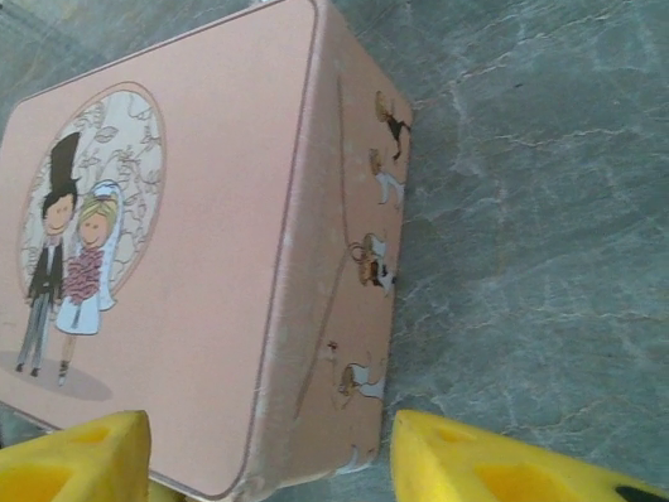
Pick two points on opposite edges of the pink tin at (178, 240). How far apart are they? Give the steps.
Real size ≈ 17.6 cm
Edge pixels: (152, 473), (202, 28)
Size in the image = √((202 - 152)² + (473 - 28)²) = 448 px
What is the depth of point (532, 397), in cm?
17.7
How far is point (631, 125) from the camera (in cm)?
17.9
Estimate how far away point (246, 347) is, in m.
0.154
